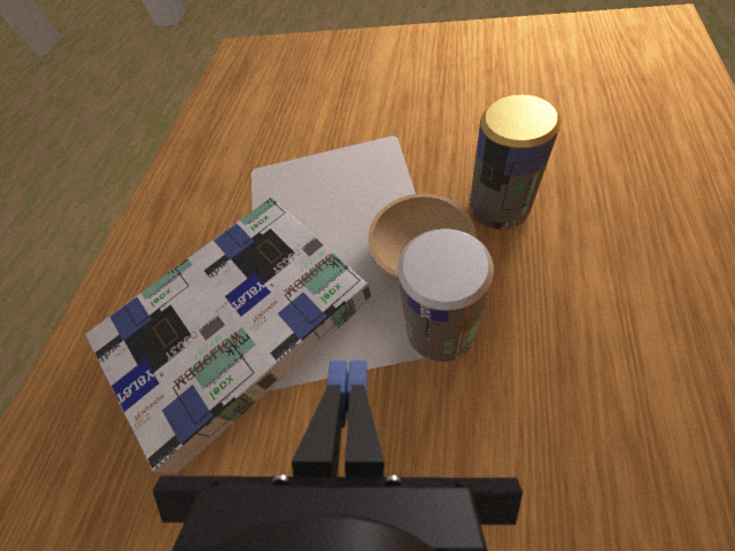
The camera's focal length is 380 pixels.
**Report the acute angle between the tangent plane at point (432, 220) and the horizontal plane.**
32 degrees

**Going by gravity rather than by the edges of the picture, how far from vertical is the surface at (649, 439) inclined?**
90 degrees

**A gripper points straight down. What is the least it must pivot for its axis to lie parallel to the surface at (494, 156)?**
0 degrees

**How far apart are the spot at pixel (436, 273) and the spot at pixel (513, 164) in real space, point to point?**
5.7 inches

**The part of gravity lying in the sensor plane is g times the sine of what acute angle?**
31 degrees

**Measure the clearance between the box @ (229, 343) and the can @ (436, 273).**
1.7 inches

